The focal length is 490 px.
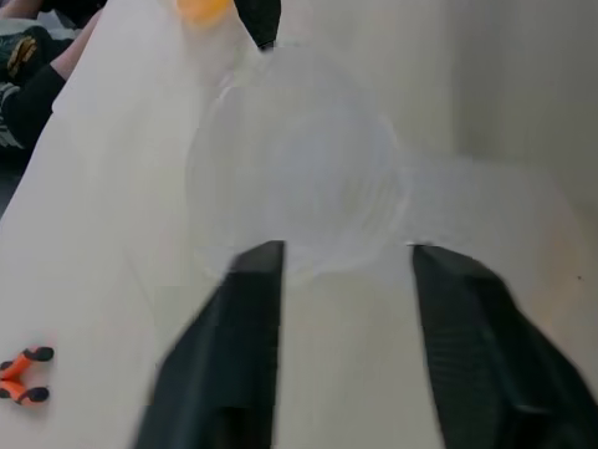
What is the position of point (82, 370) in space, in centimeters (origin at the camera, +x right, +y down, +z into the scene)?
(-19.6, 13.2, 44.5)

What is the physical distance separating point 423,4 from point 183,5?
0.254 m

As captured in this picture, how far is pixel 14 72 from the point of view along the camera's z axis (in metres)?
0.943

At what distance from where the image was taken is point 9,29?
997mm

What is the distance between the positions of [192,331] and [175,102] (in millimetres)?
412

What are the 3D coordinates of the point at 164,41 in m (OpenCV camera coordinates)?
(-0.136, -0.185, 0.497)

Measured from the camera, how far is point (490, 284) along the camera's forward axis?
2.97 inches

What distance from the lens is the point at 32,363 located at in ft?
1.626

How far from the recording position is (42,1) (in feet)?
3.554

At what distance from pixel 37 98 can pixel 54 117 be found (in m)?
0.231

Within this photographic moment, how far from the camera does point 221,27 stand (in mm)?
437

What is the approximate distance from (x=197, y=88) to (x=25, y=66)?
2.328ft

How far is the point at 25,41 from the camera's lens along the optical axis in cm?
97.3

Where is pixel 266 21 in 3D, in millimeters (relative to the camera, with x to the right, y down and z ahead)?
(-13, -82, 198)

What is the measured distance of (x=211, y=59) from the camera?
1.418ft

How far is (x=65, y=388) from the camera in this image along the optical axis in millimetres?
456
